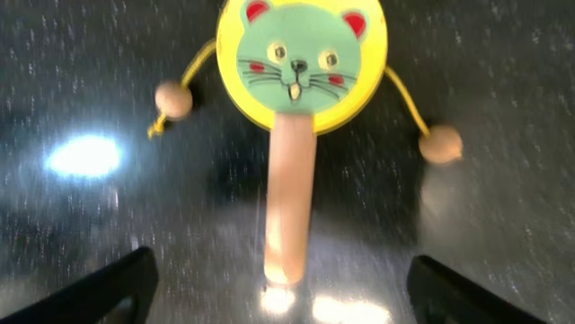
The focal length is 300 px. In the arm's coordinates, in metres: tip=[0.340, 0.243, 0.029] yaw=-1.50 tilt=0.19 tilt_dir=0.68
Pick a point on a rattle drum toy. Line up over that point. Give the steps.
Rattle drum toy: pixel (301, 63)
Spot straight below the gripper: (286, 255)
Error right in the picture ≈ 0.002 m
Error up in the picture ≈ 0.061 m
Picture right, in the arm's axes = (cos(yaw), sin(yaw)) = (cos(-1.50), sin(-1.50)) = (0.071, -0.997)
Picture up, in the arm's axes = (-sin(yaw), cos(yaw)) = (0.997, 0.071)
Move = error right · picture right + error up · picture up = 0.002 · (0.071, -0.997) + 0.061 · (0.997, 0.071) = (0.061, 0.002) m
New position = tip + move = (0.340, 0.243) + (0.061, 0.002) = (0.401, 0.245) m
Distance to move = √(0.061² + 0.002²) = 0.061 m
Lined up before the move (within 0.02 m)? 0.061 ≥ 0.02, so no
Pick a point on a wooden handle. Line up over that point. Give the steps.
Wooden handle: pixel (287, 198)
Spot straight below the gripper: (286, 255)
Error right in the picture ≈ -0.001 m
Error up in the picture ≈ 0.020 m
Picture right, in the arm's axes = (cos(yaw), sin(yaw)) = (cos(-1.50), sin(-1.50)) = (0.071, -0.997)
Picture up, in the arm's axes = (-sin(yaw), cos(yaw)) = (0.997, 0.071)
Move = error right · picture right + error up · picture up = -0.001 · (0.071, -0.997) + 0.020 · (0.997, 0.071) = (0.020, 0.002) m
New position = tip + move = (0.340, 0.243) + (0.020, 0.002) = (0.360, 0.245) m
Distance to move = √(0.020² + 0.002²) = 0.02010 m
Lined up before the move (within 0.02 m)? 0.02010 ≥ 0.02, so no
